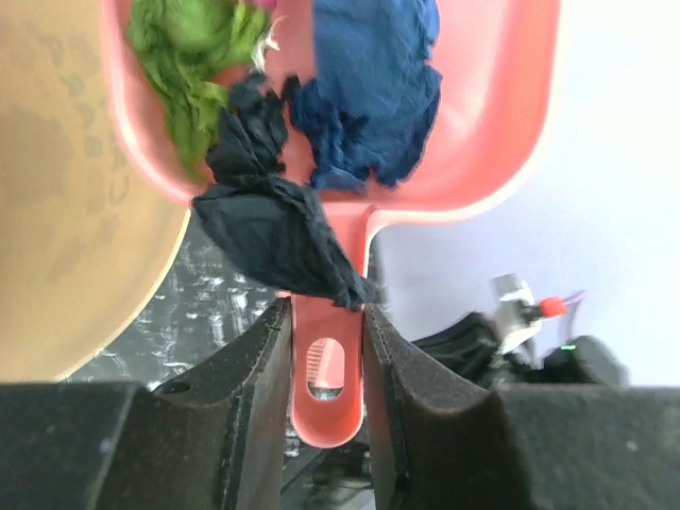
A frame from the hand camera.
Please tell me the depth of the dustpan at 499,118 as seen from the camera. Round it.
~14 cm.
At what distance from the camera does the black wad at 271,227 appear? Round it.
~12 cm.
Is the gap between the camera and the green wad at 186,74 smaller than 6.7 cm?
No.
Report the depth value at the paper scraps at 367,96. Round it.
~14 cm.
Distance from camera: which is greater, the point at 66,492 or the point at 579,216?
The point at 579,216.
